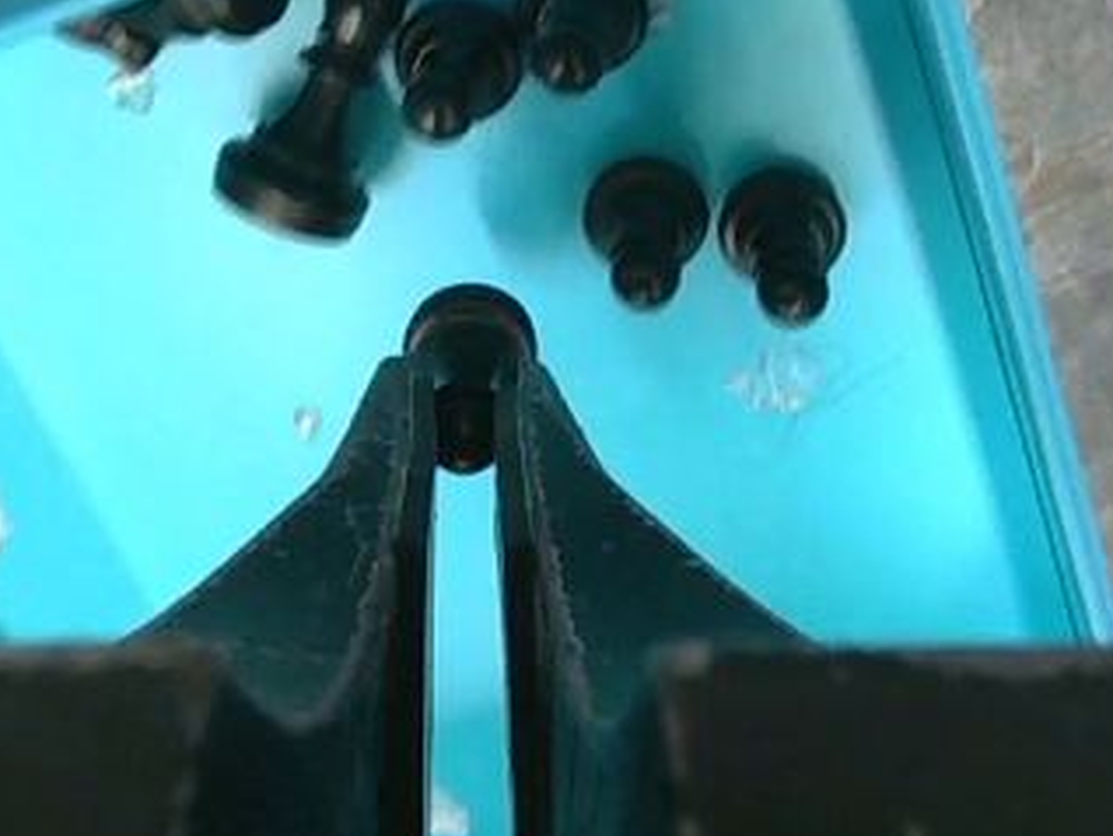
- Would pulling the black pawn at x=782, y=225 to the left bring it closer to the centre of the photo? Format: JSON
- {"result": "yes"}
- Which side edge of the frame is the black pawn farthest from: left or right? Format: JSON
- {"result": "left"}
